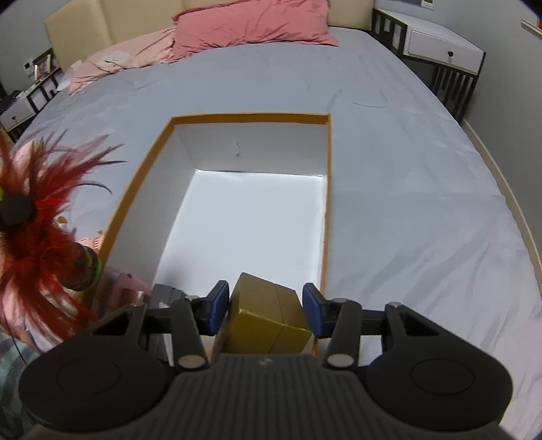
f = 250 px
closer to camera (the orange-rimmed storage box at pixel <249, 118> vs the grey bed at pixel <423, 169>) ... The orange-rimmed storage box
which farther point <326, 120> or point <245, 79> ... Point <245, 79>
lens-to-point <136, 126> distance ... 21.2 in
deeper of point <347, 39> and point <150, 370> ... Point <347, 39>
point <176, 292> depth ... 8.8 in
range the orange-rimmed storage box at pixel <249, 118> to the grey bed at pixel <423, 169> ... 12.5 in
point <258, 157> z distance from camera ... 14.0 in
